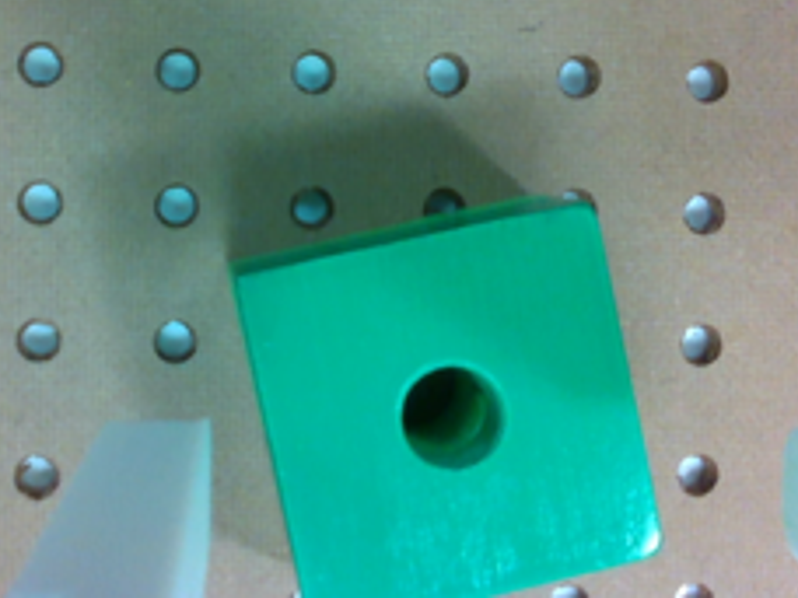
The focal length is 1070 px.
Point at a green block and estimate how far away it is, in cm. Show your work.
Location: (428, 452)
Edge pixels: (270, 448), (629, 369)
Size in pixels = √((629 − 270)² + (448 − 369)²) = 368 px
Physical size ≈ 6.0 cm
Distance from the camera = focal length × physical size ÷ size in pixels = 1070 × 6.0 ÷ 368 = 17.4 cm
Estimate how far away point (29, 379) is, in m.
0.198
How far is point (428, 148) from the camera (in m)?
0.203
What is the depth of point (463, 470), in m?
0.173
